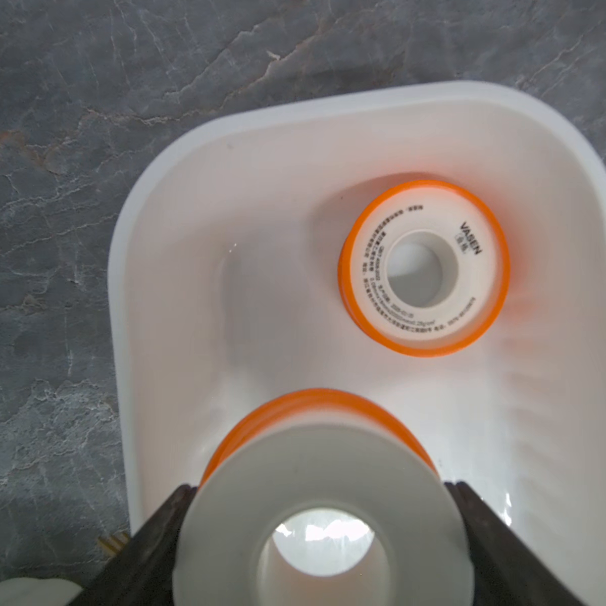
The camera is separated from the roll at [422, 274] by 159 mm.
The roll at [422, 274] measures 70 mm across.
